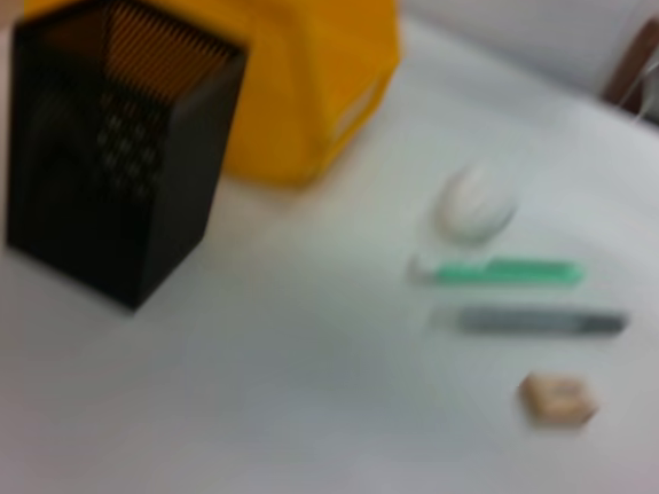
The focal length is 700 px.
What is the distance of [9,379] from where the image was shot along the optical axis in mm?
279

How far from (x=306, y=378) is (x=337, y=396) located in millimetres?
17

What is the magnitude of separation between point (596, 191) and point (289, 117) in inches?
11.78

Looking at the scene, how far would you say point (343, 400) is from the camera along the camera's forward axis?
325 mm

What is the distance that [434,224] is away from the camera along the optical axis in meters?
0.462

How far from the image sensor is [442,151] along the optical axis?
1.777ft

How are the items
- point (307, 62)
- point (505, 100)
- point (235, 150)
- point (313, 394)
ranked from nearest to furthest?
point (313, 394) → point (307, 62) → point (235, 150) → point (505, 100)

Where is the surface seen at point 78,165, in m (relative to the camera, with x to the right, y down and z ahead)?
(-0.104, -0.034, 0.290)

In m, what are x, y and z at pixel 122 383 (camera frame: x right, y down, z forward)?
(-0.088, 0.058, 0.294)

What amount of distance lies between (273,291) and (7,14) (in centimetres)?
27.9

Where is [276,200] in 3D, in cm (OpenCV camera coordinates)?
(-3.2, -2.9, 42.8)

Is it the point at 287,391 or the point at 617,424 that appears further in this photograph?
the point at 617,424

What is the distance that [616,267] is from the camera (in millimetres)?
492

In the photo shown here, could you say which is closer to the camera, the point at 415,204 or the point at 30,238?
the point at 30,238

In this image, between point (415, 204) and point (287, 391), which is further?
point (415, 204)

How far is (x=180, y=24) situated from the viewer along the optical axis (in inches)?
12.51

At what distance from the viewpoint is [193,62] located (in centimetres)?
32.4

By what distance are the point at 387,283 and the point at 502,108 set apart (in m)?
0.306

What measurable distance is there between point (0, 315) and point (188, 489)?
4.48 inches

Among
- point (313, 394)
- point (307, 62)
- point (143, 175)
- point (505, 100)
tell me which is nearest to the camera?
point (143, 175)

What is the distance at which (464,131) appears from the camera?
1.906 feet

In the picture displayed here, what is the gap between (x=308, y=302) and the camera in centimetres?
36.9

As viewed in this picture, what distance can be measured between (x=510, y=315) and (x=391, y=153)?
0.170 metres
